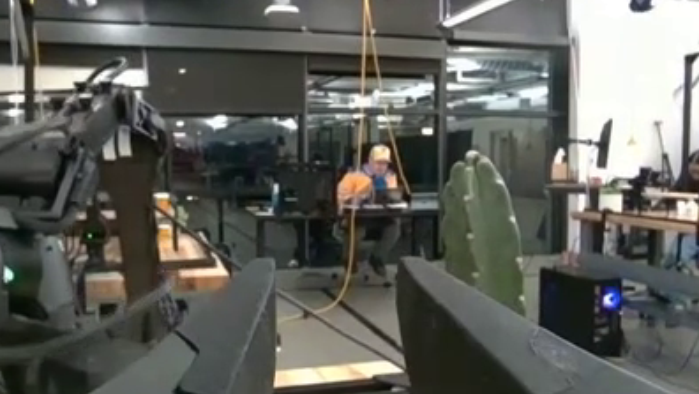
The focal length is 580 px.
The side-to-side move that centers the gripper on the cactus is 15 centimetres to the right.
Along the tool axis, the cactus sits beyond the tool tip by 34 centimetres.
